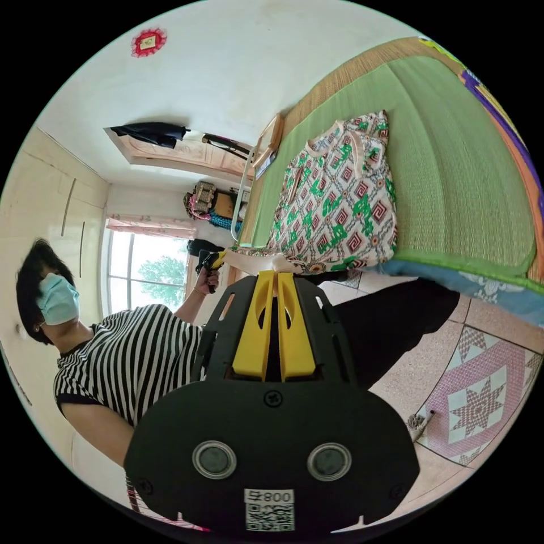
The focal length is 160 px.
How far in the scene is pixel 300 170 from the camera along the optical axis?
0.529 metres

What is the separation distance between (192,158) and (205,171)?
0.981ft

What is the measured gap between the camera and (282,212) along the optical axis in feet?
2.068

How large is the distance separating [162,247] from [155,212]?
2.363ft

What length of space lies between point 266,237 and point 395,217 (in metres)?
0.587

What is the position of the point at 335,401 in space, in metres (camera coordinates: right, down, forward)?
(0.021, 0.043, 0.042)

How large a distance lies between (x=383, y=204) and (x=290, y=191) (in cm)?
40.3

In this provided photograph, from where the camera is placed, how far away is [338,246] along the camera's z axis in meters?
0.352

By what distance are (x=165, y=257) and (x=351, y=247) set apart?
341.8 cm

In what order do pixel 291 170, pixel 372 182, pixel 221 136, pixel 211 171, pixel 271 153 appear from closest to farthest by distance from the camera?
pixel 372 182, pixel 291 170, pixel 271 153, pixel 221 136, pixel 211 171

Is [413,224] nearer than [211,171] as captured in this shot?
Yes

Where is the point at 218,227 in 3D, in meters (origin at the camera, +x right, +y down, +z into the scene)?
(-1.103, -0.967, 2.965)

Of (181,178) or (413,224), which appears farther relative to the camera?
(181,178)

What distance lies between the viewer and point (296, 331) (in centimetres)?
7.5

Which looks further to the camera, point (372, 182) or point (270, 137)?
point (270, 137)

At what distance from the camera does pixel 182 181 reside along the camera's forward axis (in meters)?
2.087

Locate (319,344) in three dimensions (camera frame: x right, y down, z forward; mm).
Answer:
(21, 31, 68)

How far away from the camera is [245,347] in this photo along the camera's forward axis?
67 millimetres

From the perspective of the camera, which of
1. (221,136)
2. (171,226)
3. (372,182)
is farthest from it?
(171,226)

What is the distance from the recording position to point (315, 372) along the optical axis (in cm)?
6.1

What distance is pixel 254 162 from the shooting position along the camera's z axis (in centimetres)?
97.5

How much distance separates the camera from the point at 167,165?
157.9cm

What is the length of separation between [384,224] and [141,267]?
3.755 m
